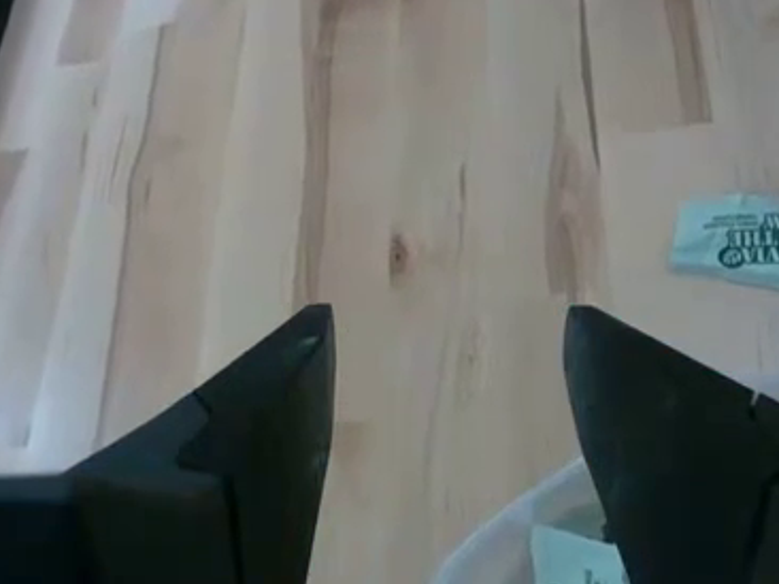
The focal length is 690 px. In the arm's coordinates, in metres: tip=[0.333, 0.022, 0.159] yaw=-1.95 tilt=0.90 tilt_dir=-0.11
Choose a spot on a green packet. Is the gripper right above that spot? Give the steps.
Green packet: at (754, 239)
Going straight down, the gripper lands at: (562, 474)
Gap right in the image: about 0.077 m
Gap up in the image: about 0.072 m
Image right, in the arm's axes = (cos(yaw), sin(yaw)) = (cos(-1.95), sin(-1.95)) = (-0.370, -0.929)
Image up, in the arm's axes = (-sin(yaw), cos(yaw)) = (0.929, -0.370)
Move = gap right * image right + gap up * image up = 0.077 * (-0.370, -0.929) + 0.072 * (0.929, -0.370) = (0.038, -0.098) m
Goal = tip + move = (0.333, 0.022) + (0.038, -0.098) = (0.371, -0.076) m
Distance to move = sqrt(0.038^2 + (-0.098)^2) = 0.105 m
Lined up (within 0.02 m)? 0.105 >= 0.02, so no
